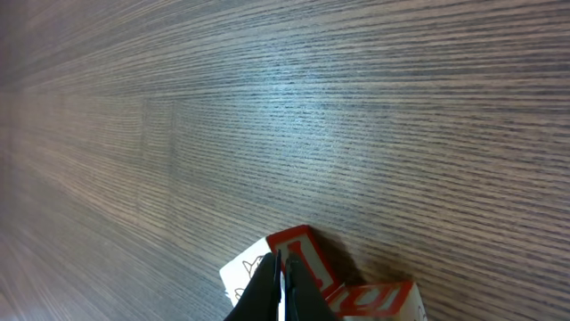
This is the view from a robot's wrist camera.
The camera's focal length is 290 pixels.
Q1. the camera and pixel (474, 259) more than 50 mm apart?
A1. Yes.

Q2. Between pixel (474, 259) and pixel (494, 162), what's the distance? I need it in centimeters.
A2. About 3.2 cm.

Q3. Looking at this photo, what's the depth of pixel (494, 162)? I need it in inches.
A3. About 3.5 in.

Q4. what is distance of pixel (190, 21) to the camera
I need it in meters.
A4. About 0.177 m.

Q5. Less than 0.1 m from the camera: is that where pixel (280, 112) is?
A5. No.

